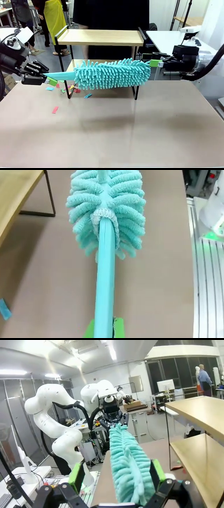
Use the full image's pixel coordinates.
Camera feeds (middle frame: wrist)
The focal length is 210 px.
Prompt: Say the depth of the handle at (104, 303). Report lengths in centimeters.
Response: It's 11.7 centimeters away.

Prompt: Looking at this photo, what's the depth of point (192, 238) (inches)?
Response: 29.1 inches.

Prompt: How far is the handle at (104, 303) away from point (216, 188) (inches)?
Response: They're about 28.9 inches apart.

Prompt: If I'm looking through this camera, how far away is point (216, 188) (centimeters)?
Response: Looks like 68.0 centimeters.

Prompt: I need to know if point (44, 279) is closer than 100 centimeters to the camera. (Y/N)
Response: Y

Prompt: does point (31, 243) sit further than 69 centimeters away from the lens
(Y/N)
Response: N

